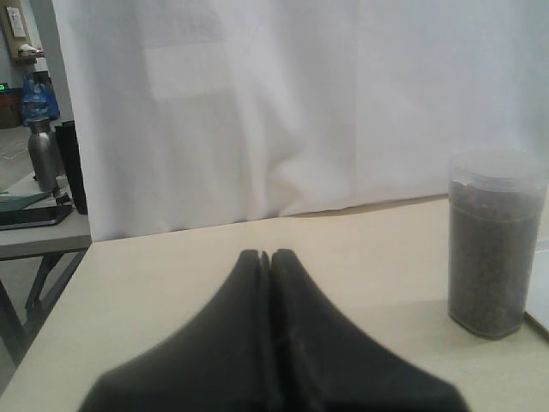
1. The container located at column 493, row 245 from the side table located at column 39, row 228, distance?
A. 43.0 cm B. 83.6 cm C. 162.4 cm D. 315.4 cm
B
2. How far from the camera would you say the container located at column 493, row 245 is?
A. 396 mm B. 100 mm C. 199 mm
A
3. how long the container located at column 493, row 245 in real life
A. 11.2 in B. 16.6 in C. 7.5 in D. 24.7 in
C
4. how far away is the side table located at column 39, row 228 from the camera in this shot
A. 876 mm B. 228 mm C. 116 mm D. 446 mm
A
